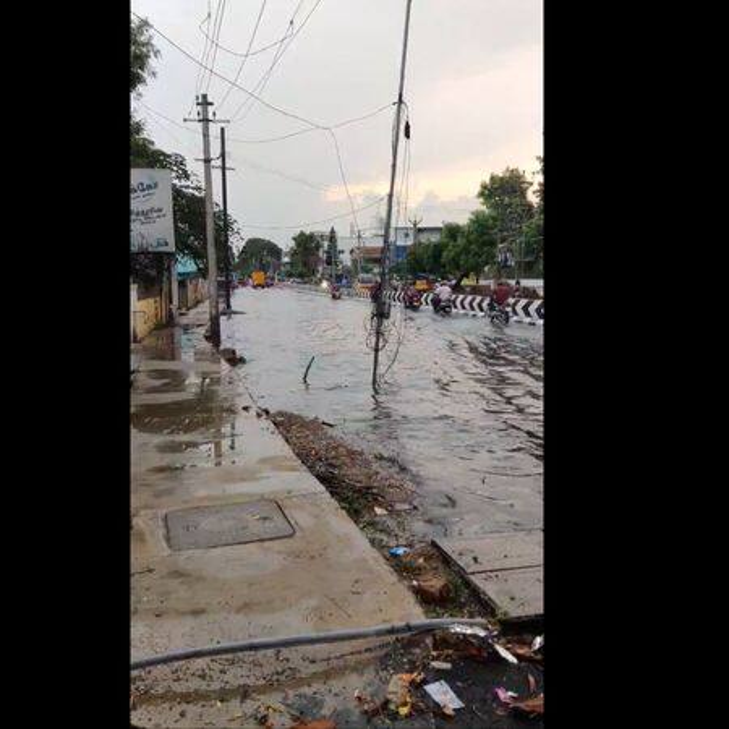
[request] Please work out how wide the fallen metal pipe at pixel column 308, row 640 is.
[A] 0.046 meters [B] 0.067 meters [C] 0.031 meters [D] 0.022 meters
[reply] A
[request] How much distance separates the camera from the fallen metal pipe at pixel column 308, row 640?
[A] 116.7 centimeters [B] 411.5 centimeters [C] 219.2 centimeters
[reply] B
